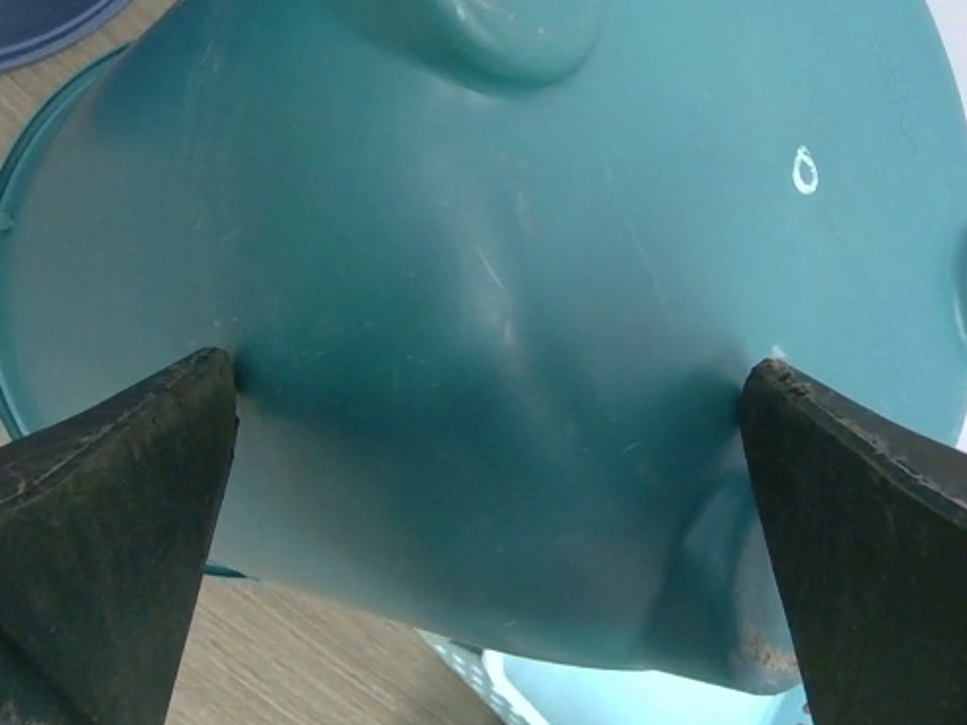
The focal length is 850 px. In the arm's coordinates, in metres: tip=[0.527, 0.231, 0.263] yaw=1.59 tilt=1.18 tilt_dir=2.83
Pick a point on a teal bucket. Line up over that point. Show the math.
Teal bucket: at (515, 162)
Where the gripper would land: (485, 374)
Gap right in the image: about -0.015 m (as if seen from straight overhead; perspective puts the point's pixel right of the landing spot)
Gap up in the image: about 0.028 m
Image right, in the arm's axes = (cos(yaw), sin(yaw)) = (cos(1.59), sin(1.59)) = (-0.019, 1.000)
Image up, in the arm's axes = (-sin(yaw), cos(yaw)) = (-1.000, -0.019)
Move = gap right * image right + gap up * image up = -0.015 * (-0.019, 1.000) + 0.028 * (-1.000, -0.019) = (-0.028, -0.016) m
Target = tip + move = (0.527, 0.231) + (-0.028, -0.016) = (0.499, 0.215) m
Length of the move = sqrt((-0.028)^2 + (-0.016)^2) = 0.032 m
Lined up already (within 0.02 m)? 0.032 >= 0.02, so no
